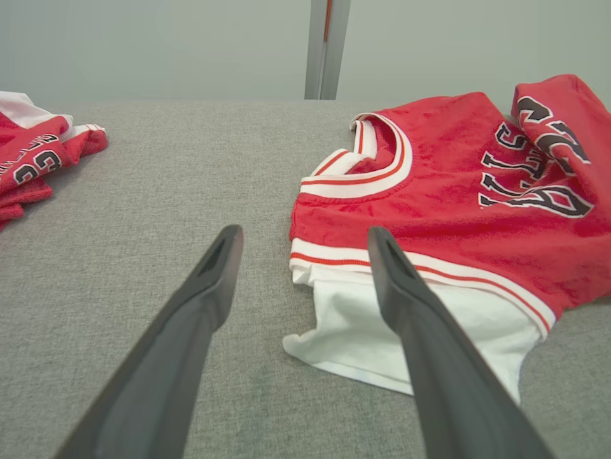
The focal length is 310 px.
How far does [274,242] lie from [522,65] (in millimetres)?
884

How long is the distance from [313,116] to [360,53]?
412 mm

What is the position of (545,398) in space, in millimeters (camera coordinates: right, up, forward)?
(123, -87, 160)

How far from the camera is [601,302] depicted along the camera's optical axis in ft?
0.66

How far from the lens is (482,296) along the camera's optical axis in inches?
6.53

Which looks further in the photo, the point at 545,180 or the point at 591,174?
the point at 545,180

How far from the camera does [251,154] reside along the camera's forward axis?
279mm

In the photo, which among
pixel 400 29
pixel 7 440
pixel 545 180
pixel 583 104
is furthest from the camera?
pixel 400 29

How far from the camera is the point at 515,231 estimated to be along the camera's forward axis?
0.665 feet

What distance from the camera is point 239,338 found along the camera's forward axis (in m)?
0.16

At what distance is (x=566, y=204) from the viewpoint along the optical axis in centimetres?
20.6

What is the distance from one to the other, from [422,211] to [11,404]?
0.26 meters

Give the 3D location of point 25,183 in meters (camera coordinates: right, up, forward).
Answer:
(-0.199, 0.032, 0.205)

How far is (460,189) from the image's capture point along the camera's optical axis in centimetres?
24.5

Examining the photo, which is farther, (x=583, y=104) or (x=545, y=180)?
(x=583, y=104)

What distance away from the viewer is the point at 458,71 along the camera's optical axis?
2.410 ft

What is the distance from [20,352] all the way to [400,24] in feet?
2.56

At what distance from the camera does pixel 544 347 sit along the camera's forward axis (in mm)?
177

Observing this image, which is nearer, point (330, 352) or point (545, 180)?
point (330, 352)

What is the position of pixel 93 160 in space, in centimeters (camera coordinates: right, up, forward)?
(-18.4, 5.9, 25.6)

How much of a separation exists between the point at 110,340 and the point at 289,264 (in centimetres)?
10.1

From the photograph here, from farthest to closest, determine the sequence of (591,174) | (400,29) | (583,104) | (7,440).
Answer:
1. (400,29)
2. (583,104)
3. (591,174)
4. (7,440)

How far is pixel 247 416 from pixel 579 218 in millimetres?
229
